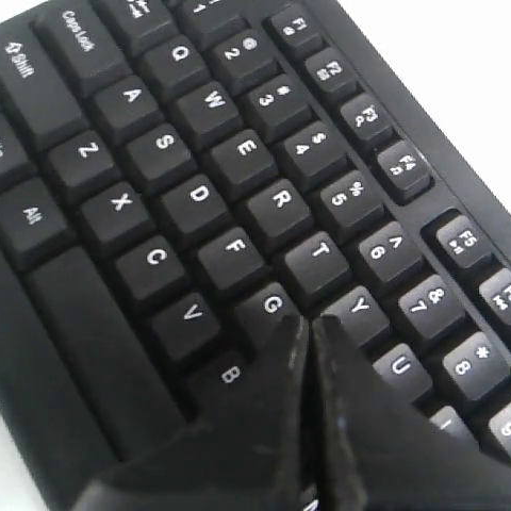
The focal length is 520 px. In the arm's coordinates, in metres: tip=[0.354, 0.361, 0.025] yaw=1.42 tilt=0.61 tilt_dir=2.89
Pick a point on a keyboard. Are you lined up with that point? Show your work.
Keyboard: at (193, 170)
Going straight down, the gripper lands at: (302, 380)
Gap right in the picture ≈ -0.033 m
Gap up in the picture ≈ 0.059 m
Picture right, in the arm's axes = (cos(yaw), sin(yaw)) = (cos(1.42), sin(1.42)) = (0.150, 0.989)
Picture up, in the arm's axes = (-sin(yaw), cos(yaw)) = (-0.989, 0.150)
Move = gap right * picture right + gap up * picture up = -0.033 * (0.150, 0.989) + 0.059 * (-0.989, 0.150) = (-0.063, -0.024) m
New position = tip + move = (0.354, 0.361) + (-0.063, -0.024) = (0.291, 0.337) m
Distance to move = sqrt((-0.063)^2 + (-0.024)^2) = 0.067 m
Lined up (within 0.02 m)? 0.067 >= 0.02, so no
